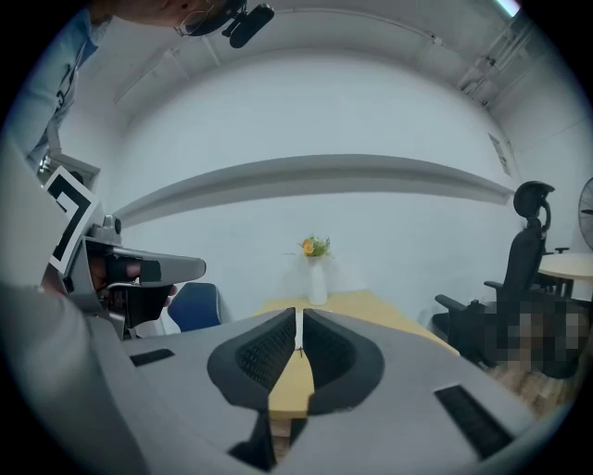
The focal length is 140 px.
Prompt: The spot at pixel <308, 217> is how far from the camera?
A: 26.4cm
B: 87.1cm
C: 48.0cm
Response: B: 87.1cm

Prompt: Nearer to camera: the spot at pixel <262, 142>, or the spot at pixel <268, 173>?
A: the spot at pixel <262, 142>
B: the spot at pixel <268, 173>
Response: A: the spot at pixel <262, 142>

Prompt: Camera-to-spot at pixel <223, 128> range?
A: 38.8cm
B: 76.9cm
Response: B: 76.9cm

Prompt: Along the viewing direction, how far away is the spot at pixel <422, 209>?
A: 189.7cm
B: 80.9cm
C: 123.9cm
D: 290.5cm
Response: B: 80.9cm

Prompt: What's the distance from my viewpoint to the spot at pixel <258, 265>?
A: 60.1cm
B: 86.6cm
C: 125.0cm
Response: B: 86.6cm

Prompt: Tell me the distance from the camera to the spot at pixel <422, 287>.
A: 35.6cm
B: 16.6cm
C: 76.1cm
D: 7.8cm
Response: C: 76.1cm

